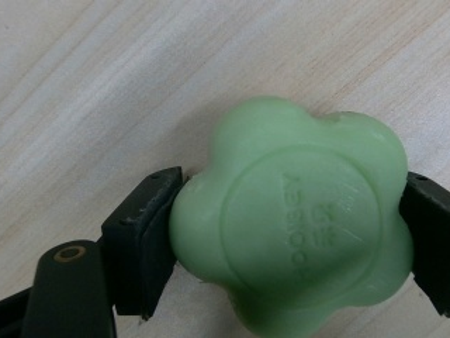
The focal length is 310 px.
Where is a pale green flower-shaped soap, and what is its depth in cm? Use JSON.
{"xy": [288, 230], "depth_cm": 7.0}
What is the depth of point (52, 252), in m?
0.06
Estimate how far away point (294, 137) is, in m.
0.07
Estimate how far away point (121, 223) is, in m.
0.07
